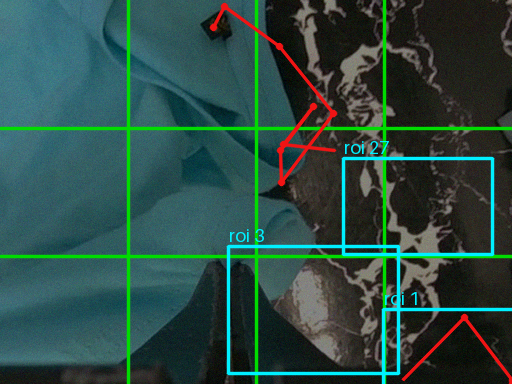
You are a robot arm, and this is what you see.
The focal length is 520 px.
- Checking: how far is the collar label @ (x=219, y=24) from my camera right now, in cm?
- 28.1 centimeters.
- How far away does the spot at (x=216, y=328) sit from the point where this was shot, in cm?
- 9.6 centimeters.
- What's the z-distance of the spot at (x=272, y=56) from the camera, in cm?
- 28.7 centimeters.
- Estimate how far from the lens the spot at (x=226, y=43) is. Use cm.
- 28.6 centimeters.
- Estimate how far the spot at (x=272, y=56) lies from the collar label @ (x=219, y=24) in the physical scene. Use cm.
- 3.3 centimeters.
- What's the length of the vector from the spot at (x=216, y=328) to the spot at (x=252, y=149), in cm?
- 20.1 centimeters.
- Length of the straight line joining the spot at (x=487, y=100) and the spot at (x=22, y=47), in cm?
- 26.3 centimeters.
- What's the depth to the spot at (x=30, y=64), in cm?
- 29.0 centimeters.
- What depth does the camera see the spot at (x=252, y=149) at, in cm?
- 29.1 centimeters.
